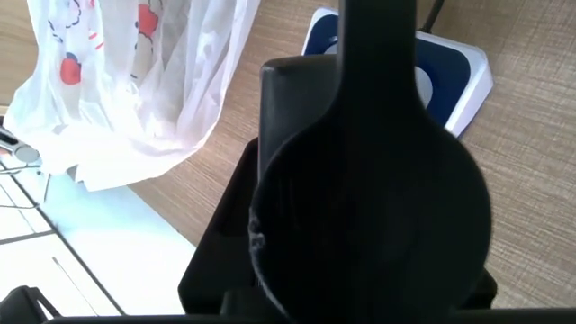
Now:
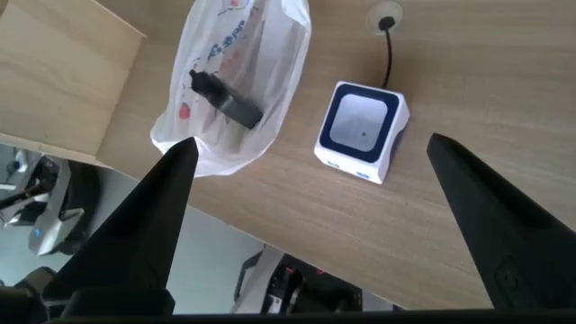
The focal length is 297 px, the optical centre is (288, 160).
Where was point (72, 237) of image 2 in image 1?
hidden
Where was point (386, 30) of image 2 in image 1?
out of view
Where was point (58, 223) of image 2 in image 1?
hidden
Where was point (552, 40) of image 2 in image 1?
out of view
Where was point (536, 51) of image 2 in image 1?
out of view
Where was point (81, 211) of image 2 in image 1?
hidden
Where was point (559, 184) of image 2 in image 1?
out of view
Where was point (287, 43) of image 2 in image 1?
out of view
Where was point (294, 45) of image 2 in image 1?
out of view
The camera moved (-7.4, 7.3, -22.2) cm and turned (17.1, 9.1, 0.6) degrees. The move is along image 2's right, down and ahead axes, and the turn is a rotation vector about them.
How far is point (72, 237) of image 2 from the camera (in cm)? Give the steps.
Same point in image 1: hidden, so can't triangulate
Depth ≈ 162.7 cm
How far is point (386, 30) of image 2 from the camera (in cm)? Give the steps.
Same point in image 1: out of view, so can't triangulate
Depth ≈ 46.0 cm
